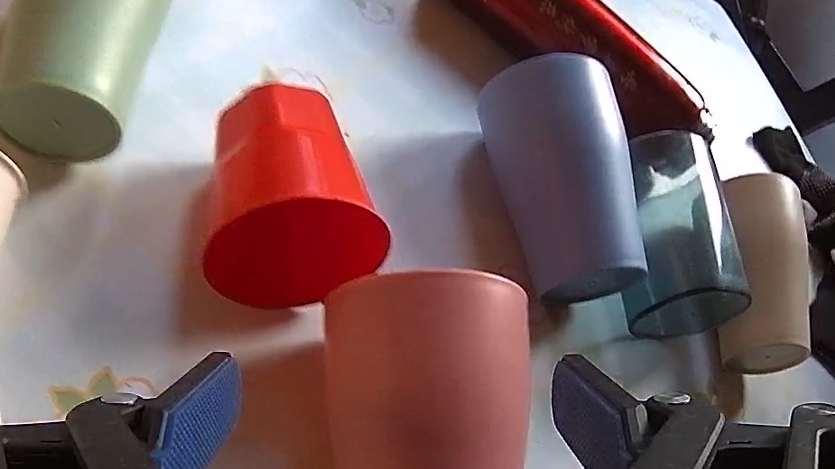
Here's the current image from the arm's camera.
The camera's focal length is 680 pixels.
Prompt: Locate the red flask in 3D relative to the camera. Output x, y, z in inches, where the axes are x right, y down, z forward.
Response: (3.4, -4.2, 14.3)

